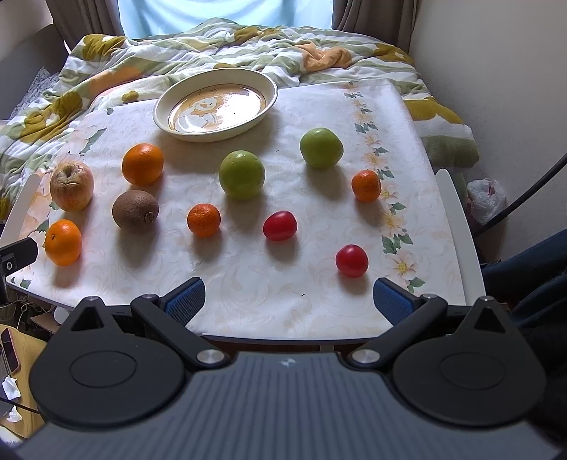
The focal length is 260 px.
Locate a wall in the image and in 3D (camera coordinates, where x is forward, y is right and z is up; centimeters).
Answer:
(496, 88), at (56.2, 66.5, 40.8)

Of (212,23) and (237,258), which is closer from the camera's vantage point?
(237,258)

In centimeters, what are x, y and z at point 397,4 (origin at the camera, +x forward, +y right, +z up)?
(95.9, 58.2, 113.0)

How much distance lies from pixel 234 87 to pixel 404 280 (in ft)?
1.314

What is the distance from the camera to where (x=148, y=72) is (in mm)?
807

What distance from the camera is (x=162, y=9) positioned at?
3.543ft

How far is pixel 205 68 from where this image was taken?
2.433 feet

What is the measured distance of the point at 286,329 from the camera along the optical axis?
223 millimetres

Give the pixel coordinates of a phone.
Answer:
(10, 349)

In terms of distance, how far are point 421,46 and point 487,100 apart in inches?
22.42

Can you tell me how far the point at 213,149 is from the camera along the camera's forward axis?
1.127ft

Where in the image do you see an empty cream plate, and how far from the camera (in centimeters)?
(215, 104), 39.4 centimeters

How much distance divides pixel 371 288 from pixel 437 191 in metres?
0.158

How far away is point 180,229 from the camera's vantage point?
10.94 inches

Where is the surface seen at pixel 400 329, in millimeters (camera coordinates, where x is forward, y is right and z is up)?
(67, 33, -33)

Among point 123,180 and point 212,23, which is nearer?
point 123,180

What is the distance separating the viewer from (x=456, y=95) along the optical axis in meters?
0.794

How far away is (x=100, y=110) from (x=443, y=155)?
775 mm

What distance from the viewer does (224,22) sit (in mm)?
1048

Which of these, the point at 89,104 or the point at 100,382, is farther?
the point at 89,104
